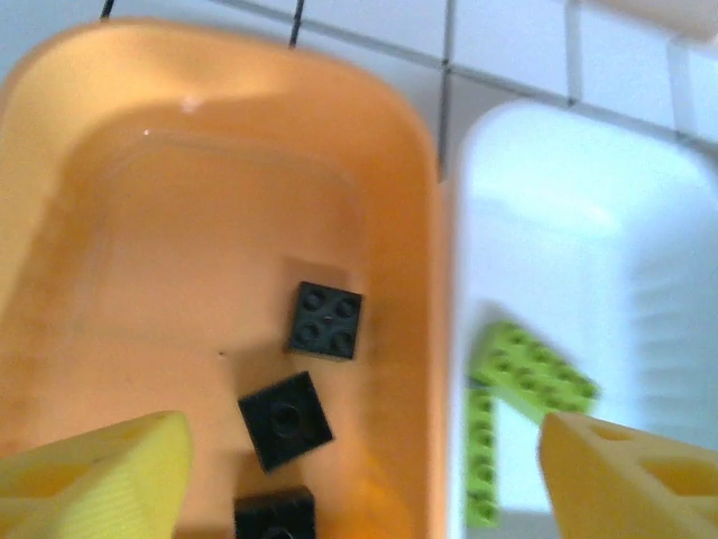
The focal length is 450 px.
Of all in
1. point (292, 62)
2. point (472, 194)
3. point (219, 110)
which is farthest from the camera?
point (472, 194)

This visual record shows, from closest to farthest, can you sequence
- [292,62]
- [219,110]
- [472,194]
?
[292,62], [219,110], [472,194]

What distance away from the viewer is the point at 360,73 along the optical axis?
19.0 cm

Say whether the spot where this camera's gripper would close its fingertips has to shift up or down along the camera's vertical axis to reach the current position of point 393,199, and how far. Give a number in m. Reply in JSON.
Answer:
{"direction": "up", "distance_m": 0.069}

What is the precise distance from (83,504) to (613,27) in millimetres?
433

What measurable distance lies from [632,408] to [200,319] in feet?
0.797

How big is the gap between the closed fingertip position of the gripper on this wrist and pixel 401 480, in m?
0.093

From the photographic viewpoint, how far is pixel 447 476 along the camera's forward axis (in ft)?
0.506

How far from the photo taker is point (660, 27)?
0.361m

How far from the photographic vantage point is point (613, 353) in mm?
262

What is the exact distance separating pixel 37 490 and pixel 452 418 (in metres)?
0.126

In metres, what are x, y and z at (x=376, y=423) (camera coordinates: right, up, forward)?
(0.009, -0.069, 0.203)

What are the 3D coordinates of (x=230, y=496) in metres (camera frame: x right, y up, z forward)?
(-0.055, -0.097, 0.191)

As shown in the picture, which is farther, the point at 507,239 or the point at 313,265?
the point at 507,239

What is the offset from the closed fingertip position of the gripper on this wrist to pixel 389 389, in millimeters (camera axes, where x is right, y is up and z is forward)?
(13, -17, 101)

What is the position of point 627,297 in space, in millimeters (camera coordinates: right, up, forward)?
(166, -15, 270)

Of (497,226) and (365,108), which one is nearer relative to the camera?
(365,108)

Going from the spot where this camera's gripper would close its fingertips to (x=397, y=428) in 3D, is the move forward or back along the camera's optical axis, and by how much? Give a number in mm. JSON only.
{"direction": "forward", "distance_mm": 89}

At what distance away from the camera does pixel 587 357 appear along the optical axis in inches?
10.11

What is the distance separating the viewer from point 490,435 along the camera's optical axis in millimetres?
218

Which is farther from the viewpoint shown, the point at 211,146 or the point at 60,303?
the point at 211,146

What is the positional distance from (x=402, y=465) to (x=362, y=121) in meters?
0.150

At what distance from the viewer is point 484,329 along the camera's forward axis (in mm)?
243

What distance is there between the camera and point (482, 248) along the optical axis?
0.839 ft

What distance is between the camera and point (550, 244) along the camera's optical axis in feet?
0.886

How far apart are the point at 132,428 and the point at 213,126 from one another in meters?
0.172

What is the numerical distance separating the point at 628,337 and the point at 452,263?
0.158 metres
